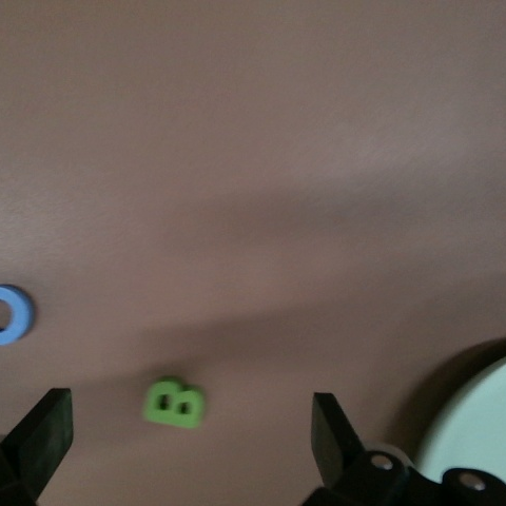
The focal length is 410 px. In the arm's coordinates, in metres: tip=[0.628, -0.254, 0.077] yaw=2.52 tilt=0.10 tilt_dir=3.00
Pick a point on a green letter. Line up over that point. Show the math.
Green letter: at (173, 403)
Going straight down, the gripper lands at: (188, 356)
Offset right in the picture ≈ -0.010 m
Offset up in the picture ≈ -0.026 m
Picture right, in the arm's axes = (cos(yaw), sin(yaw)) = (cos(2.52), sin(2.52)) = (-0.813, 0.582)
Picture up, in the arm's axes = (-sin(yaw), cos(yaw)) = (-0.582, -0.813)
Move = offset right × picture right + offset up × picture up = -0.010 × (-0.813, 0.582) + (-0.026) × (-0.582, -0.813) = (0.023, 0.015) m
Goal = tip + move = (0.628, -0.254) + (0.023, 0.015) = (0.651, -0.239) m
Distance to move = √(0.023² + 0.015²) = 0.027 m
Lined up already (within 0.02 m)? 0.027 ≥ 0.02, so no
